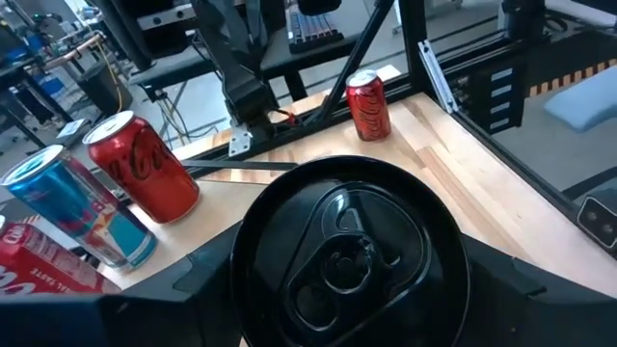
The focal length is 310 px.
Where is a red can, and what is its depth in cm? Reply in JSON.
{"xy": [129, 152], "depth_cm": 30.2}
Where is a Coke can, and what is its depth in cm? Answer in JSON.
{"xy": [41, 269], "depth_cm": 22.9}
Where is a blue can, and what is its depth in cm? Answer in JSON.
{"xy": [48, 181], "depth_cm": 25.3}
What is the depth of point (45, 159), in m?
0.262
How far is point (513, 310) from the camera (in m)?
0.062
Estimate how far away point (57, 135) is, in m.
3.684
